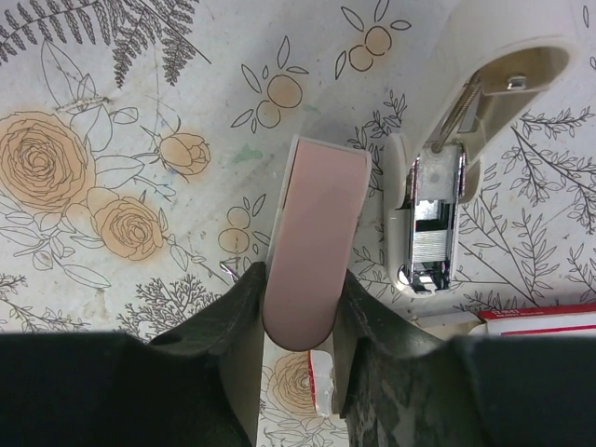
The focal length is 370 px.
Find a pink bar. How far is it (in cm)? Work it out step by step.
Position in the image: (330, 177)
Opposite edges: (288, 349), (336, 149)
Apparent size = √((336 - 288)² + (349 - 149)²) = 206 px
Physical size ≈ 6.3 cm
Depth = focal length × physical size / apparent size = 370 × 6.3 / 206 = 11.3 cm
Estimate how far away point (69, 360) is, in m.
0.03
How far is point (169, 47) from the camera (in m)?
0.13
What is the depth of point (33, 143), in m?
0.14
